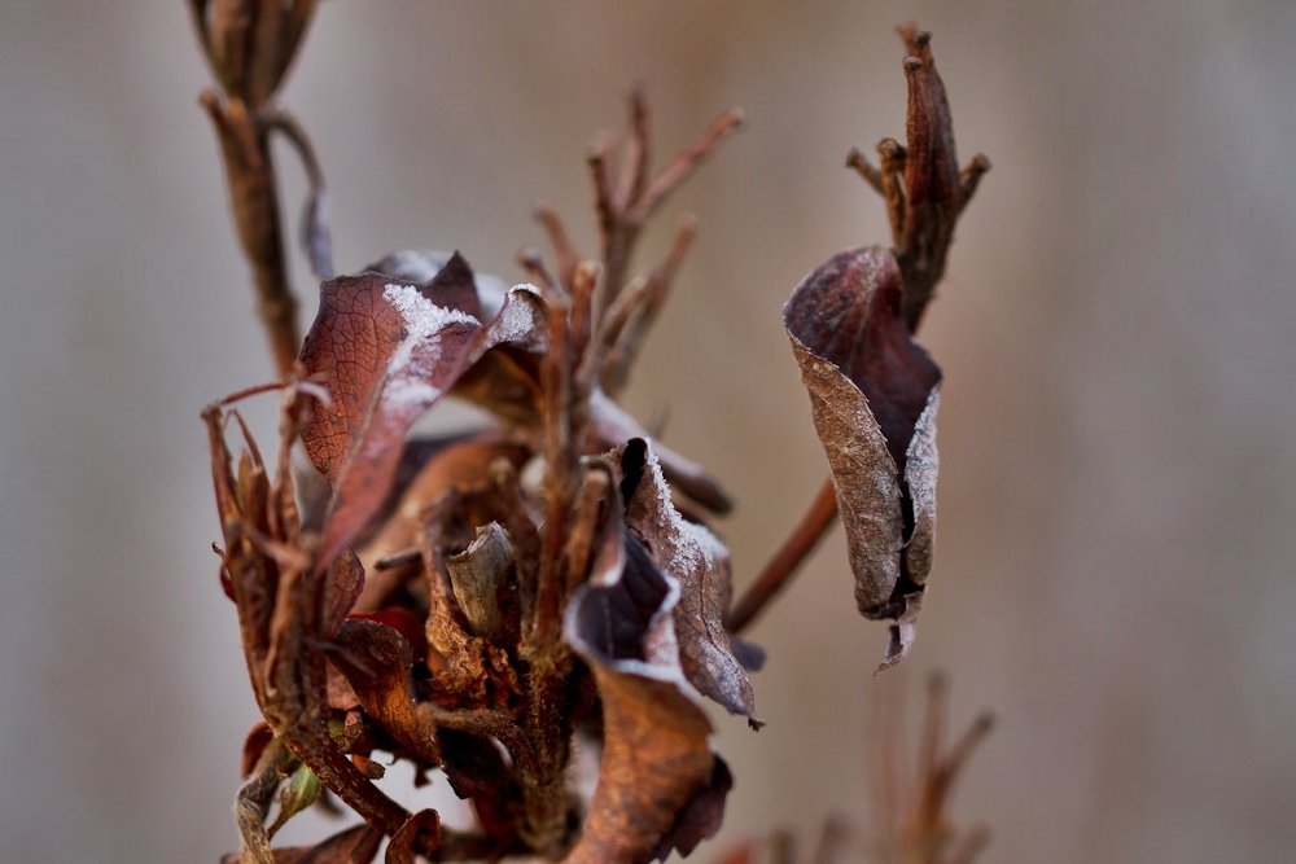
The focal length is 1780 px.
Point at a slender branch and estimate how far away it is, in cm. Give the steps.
Position in the image: (786, 558)
Edge pixels: (732, 631), (836, 492)
Apparent size = sqrt((836 - 732)^2 + (631 - 492)^2) = 174 px
Physical size: about 1.7 cm
Depth = focal length * physical size / apparent size = 1780 * 1.7 / 174 = 17.4 cm
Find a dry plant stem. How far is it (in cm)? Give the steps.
Position in the image: (915, 248)
Edge pixels: (739, 631), (925, 35)
Apparent size = sqrt((925 - 739)^2 + (631 - 35)^2) = 624 px
Physical size: about 5.4 cm
Depth = focal length * physical size / apparent size = 1780 * 5.4 / 624 = 15.4 cm
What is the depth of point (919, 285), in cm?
15.8
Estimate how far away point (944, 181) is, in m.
0.153
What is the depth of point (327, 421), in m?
0.140
